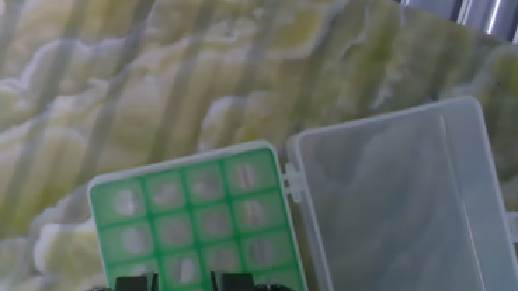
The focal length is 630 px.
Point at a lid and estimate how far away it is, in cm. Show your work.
Pixel: (399, 197)
Endpoints: (316, 273), (506, 227)
Size in pixels = sqrt((506 - 316)^2 + (273 - 227)^2) = 195 px
Physical size ≈ 11.6 cm
Distance from the camera = focal length * physical size / size in pixels = 630 * 11.6 / 195 = 37.5 cm
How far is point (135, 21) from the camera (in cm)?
42.0
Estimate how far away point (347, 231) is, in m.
0.414
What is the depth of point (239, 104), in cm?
41.8
